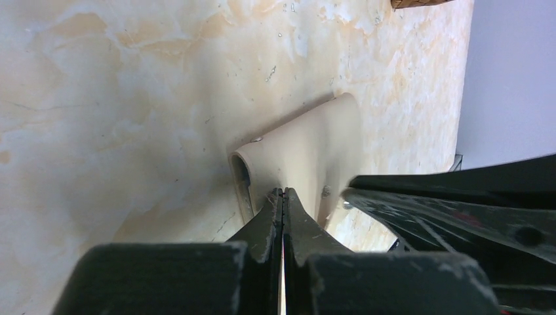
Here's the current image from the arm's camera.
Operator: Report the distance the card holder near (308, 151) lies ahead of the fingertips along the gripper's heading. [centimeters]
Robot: 3.5 centimeters
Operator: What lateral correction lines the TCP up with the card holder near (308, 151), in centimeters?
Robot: right by 1.6 centimeters
